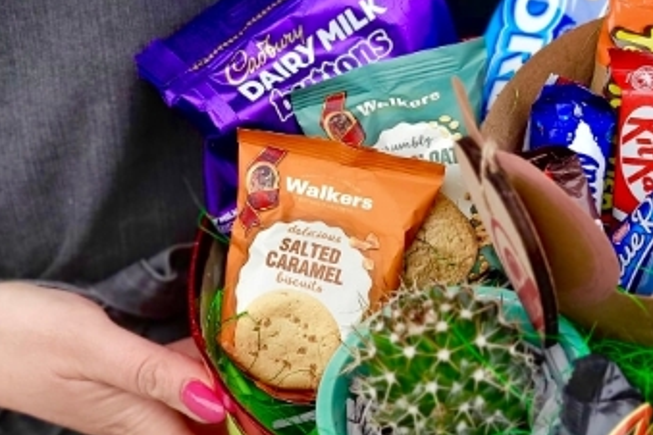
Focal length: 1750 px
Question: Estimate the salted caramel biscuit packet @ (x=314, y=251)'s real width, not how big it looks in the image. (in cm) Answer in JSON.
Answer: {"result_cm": 7.1}

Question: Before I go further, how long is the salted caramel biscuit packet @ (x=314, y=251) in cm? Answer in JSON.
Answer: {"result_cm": 10.2}

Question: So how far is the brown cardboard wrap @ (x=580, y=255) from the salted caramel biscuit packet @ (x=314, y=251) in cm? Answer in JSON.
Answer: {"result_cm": 12.9}

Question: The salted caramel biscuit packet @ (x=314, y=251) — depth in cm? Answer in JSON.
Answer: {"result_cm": 70.7}

